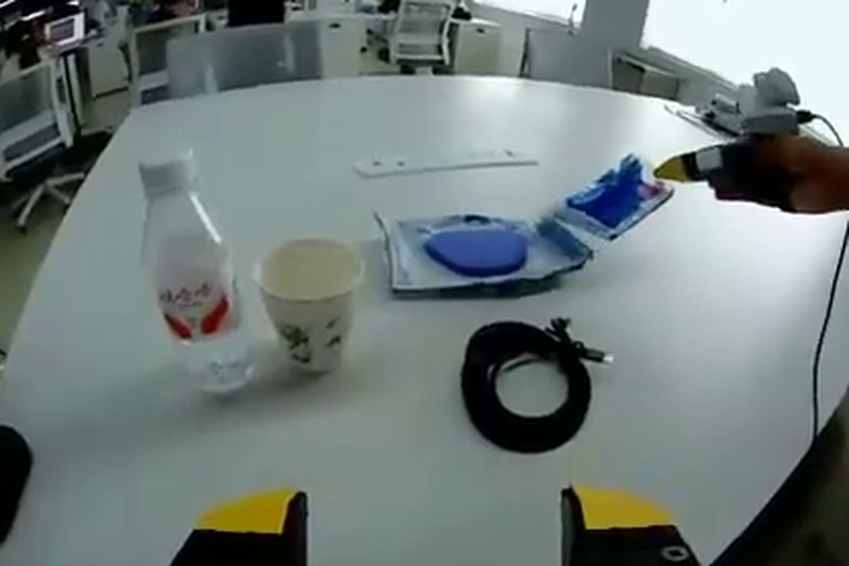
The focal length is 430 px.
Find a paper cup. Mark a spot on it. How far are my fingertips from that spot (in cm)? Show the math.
Where the fingertips would meet: at (426, 471), depth ~ 12.4 cm
Paper cup: at (311, 303), depth ~ 25.7 cm
Forward = object depth - fingertip depth = 25.7 - 12.4 = 13.3 cm
Right of the fingertips ~ -7.3 cm
Down from the fingertips ~ -5.1 cm
Straight-line distance = sqrt(forward**2 + right**2 + down**2) = sqrt(13.3**2 + (-7.3)**2 + (-5.1)**2) = 16.0 cm
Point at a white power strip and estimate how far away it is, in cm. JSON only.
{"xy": [447, 164], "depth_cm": 61.3}
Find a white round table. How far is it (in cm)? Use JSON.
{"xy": [382, 473], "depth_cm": 25.7}
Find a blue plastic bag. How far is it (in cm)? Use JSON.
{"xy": [515, 242], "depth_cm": 44.8}
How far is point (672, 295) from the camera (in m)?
0.433
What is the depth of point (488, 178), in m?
0.589
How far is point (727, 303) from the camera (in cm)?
43.6
